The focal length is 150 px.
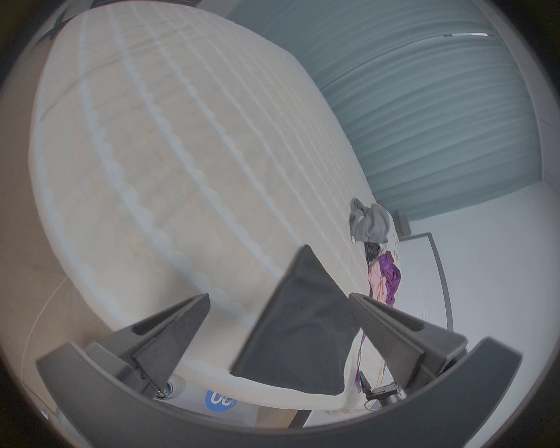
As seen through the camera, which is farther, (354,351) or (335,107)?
(335,107)

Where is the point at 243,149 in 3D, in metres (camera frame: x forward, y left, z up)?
(0.222, 0.057, 0.119)

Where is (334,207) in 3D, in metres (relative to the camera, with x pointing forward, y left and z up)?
(0.423, -0.158, 0.049)

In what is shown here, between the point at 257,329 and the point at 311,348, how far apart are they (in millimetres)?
124

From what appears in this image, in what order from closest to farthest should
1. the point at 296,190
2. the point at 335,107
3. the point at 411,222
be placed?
the point at 296,190
the point at 335,107
the point at 411,222

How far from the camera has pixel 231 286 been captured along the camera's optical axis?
0.16m

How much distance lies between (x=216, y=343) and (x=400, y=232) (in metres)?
1.78

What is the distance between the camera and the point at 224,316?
146mm

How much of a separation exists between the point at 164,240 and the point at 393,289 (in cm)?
79.8

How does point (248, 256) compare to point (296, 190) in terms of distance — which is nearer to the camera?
point (248, 256)

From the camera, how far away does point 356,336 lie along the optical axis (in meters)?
0.38

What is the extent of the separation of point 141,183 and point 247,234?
0.14m

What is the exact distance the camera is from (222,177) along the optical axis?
185 mm

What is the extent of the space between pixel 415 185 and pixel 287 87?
158.8 cm

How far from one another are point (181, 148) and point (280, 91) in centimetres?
41.2

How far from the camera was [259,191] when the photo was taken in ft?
0.75

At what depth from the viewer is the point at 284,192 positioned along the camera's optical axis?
271mm

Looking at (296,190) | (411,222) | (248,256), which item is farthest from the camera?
(411,222)

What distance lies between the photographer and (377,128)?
1103 millimetres

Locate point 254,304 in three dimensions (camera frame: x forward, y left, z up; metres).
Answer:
(0.177, 0.031, -0.102)

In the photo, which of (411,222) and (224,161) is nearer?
(224,161)

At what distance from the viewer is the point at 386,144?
3.770 feet

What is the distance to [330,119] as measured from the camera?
2.595 feet
